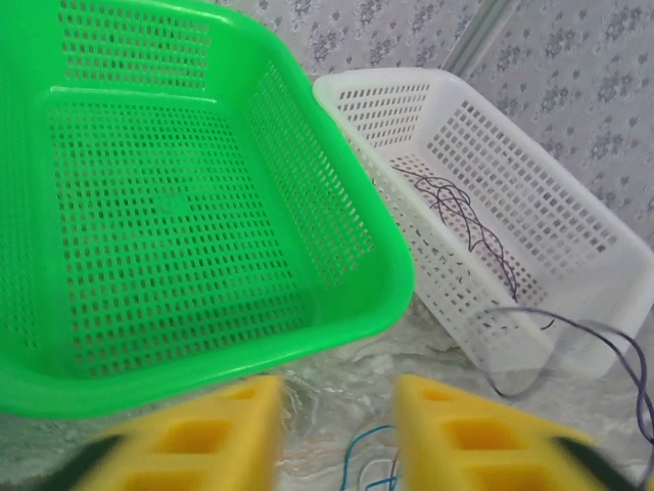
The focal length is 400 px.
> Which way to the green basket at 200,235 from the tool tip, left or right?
left
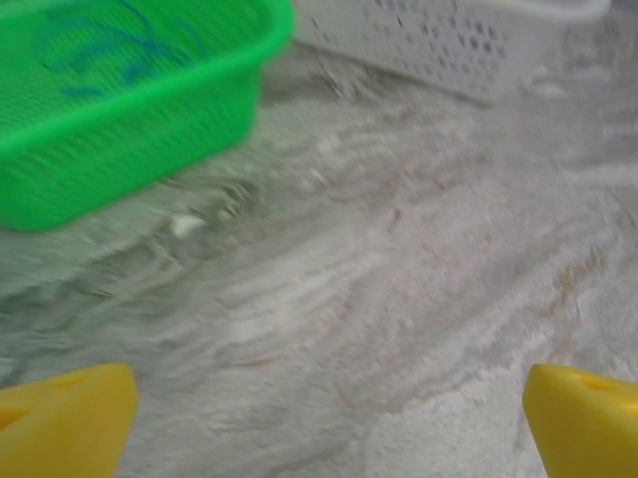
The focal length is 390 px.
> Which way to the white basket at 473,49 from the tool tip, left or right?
right
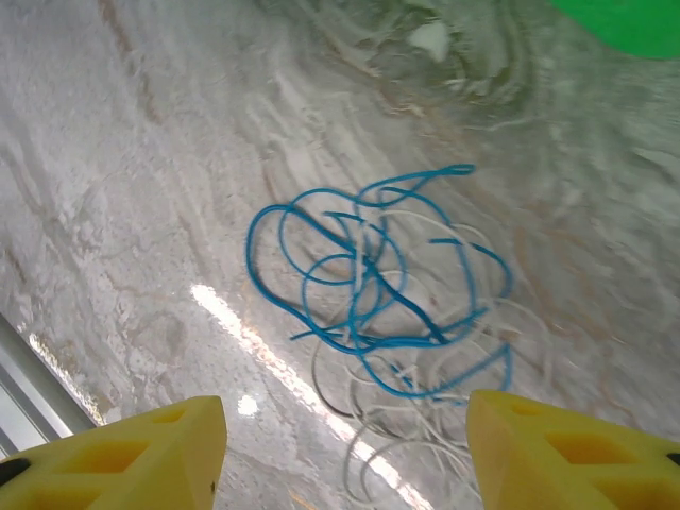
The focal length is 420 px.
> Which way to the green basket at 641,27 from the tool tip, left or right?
right
